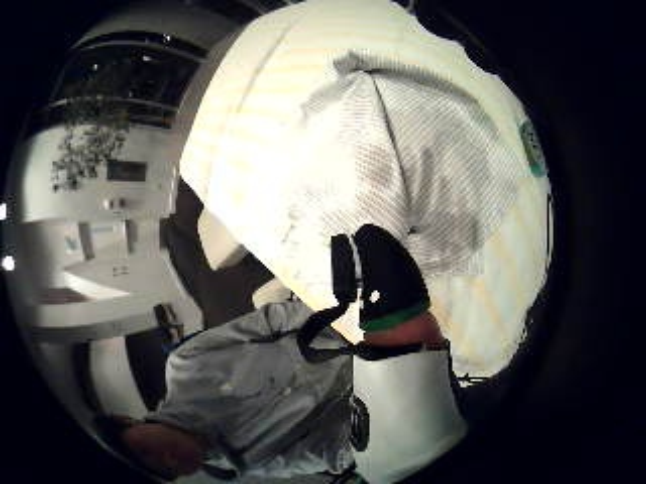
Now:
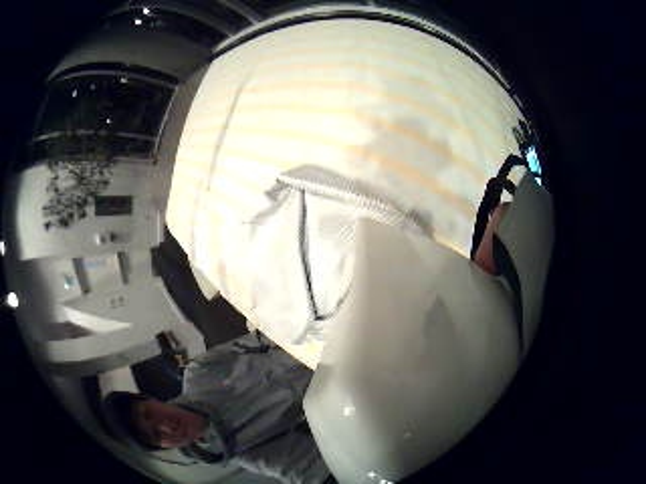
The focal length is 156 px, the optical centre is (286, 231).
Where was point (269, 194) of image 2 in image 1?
[335, 66]
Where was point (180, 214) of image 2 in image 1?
[198, 151]
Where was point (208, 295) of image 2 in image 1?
[216, 262]
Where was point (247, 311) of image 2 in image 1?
[272, 252]
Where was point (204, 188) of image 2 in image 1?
[235, 110]
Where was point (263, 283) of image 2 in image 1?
[313, 187]
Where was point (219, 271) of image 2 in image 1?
[237, 201]
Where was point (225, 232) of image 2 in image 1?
[255, 147]
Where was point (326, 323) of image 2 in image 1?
[417, 246]
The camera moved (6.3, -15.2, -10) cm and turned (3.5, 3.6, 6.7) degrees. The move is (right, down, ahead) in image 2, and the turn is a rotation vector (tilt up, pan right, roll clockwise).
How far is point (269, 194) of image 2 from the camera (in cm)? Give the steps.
In image 1: (335, 66)
Lens distortion: too large to triangulate
Depth ≈ 24.9 cm
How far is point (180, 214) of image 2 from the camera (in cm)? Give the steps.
In image 1: (198, 151)
Lens distortion: too large to triangulate
Depth ≈ 57.1 cm
